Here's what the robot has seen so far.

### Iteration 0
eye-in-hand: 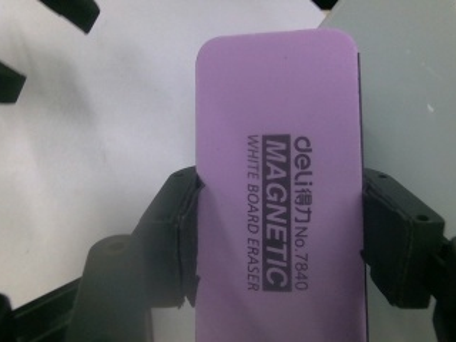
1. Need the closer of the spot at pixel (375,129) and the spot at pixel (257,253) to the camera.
spot at pixel (257,253)
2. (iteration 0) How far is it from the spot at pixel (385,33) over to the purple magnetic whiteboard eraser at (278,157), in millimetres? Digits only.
88
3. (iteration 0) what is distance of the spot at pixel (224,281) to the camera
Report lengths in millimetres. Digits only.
81

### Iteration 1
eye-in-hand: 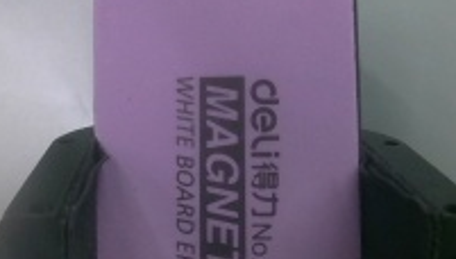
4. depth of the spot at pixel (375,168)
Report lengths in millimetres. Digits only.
82
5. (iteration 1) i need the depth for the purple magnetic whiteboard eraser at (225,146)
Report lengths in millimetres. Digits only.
82
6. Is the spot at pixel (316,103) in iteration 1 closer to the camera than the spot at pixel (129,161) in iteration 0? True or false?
True
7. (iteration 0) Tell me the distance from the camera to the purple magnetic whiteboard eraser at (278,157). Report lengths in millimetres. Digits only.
82
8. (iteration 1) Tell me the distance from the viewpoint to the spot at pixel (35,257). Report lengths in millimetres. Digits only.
64
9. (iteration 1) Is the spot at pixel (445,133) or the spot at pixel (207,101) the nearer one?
spot at pixel (207,101)
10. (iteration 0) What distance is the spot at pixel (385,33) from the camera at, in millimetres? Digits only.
125
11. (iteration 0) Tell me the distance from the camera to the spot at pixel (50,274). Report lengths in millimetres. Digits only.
175
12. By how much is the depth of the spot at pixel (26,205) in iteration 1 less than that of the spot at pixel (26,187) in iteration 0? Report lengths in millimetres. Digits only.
136
